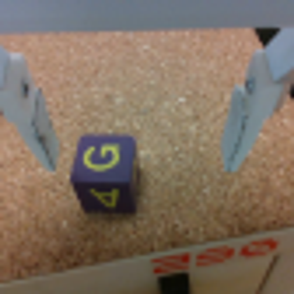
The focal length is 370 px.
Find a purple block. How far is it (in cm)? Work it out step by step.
Location: (103, 173)
Endpoints: (103, 138), (103, 211)
Size in the image = 211 - 138 = 73 px
Real size: about 4.4 cm
Depth = focal length * real size / size in the image = 370 * 4.4 / 73 = 22.3 cm
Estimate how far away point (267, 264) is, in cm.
26.5
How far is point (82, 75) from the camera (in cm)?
31.4
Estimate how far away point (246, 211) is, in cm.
22.3
